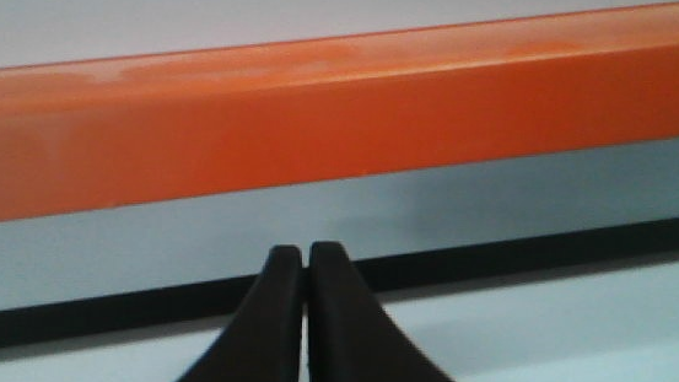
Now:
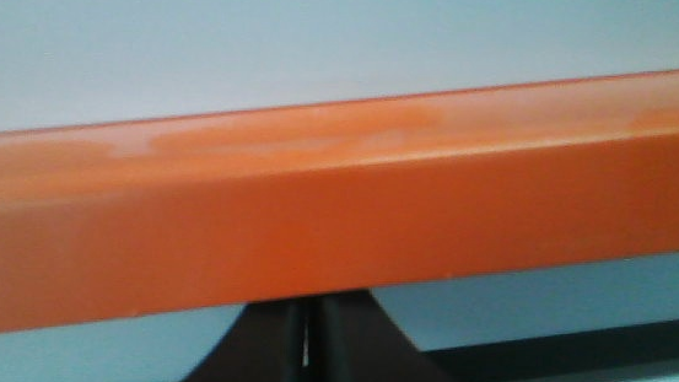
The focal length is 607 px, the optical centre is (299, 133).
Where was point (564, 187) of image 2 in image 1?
[452, 104]
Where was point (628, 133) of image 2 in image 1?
[501, 60]
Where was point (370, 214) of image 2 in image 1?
[299, 126]
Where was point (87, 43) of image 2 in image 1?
out of view
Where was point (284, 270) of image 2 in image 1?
[232, 172]
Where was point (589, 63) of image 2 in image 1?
[486, 10]
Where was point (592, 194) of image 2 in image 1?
[475, 110]
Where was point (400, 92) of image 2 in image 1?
[331, 35]
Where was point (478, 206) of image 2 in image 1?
[385, 120]
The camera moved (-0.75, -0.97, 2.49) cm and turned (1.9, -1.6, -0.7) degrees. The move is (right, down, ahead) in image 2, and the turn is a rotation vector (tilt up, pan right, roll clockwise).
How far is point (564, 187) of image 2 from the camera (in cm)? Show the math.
In image 1: (452, 104)
Lens distortion: small
Without the rotation = (452, 104) rotated by (-1.9, 1.6, 0.7) degrees = (470, 126)
Shift in x = 470 - 564 = -94 px
Pixels from centre = 470 - 299 = 171 px
Depth = (focal length * move right - pixels from centre * move ahead) / shift = (607 * (-0.75) - 171 * 2.49) / (-94) = (-455.25 - 425.79) / (-94) = -881.04 / (-94) = 9.4 cm
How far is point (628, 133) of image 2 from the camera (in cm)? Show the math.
In image 1: (501, 60)
Lens distortion: small
Without the rotation = (501, 60) rotated by (-1.9, 1.6, 0.7) degrees = (520, 82)
Shift in x = 520 - 628 = -108 px
Pixels from centre = 520 - 299 = 221 px
Depth = (focal length * move right - pixels from centre * move ahead) / shift = (607 * (-0.75) - 221 * 2.49) / (-108) = (-455.25 - 550.29) / (-108) = -1005.54 / (-108) = 9.3 cm
